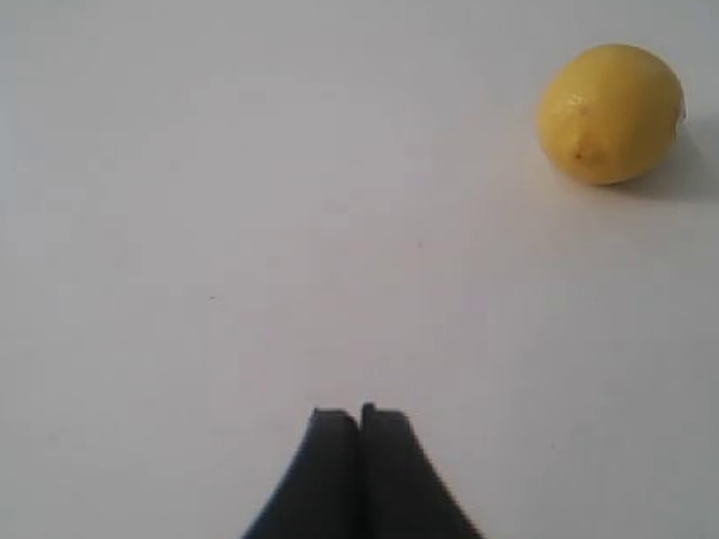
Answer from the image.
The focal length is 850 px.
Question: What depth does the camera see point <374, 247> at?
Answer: 34.4 cm.

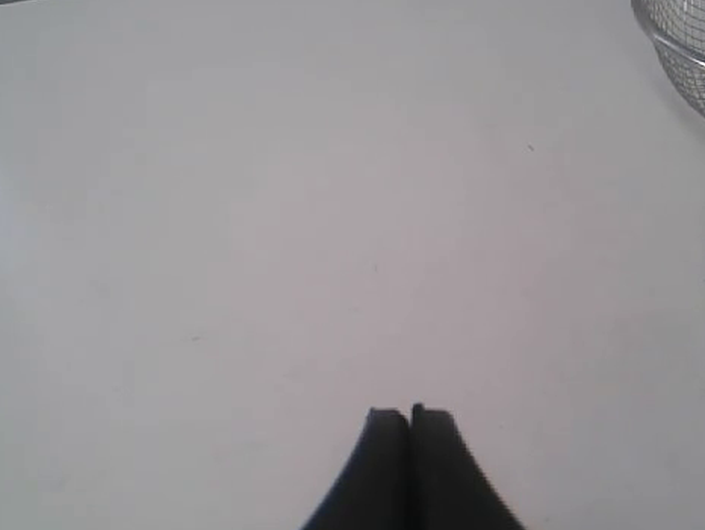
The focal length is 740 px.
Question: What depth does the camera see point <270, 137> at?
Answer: 43.9 cm.

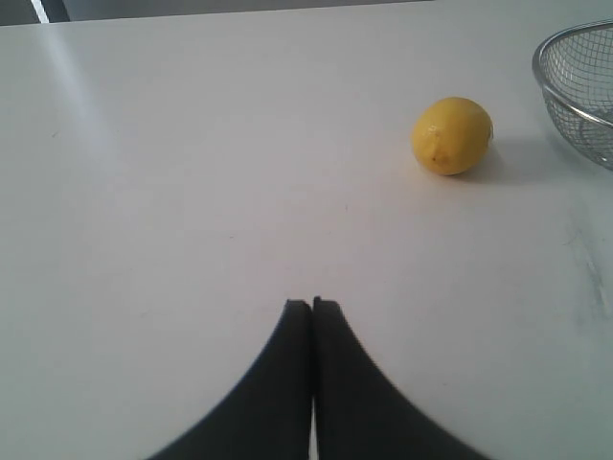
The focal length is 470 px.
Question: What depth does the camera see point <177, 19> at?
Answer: 66.3 cm.

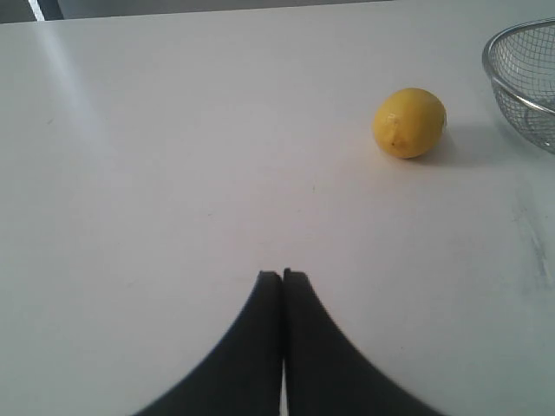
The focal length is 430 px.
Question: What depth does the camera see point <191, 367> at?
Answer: 23.5 cm.

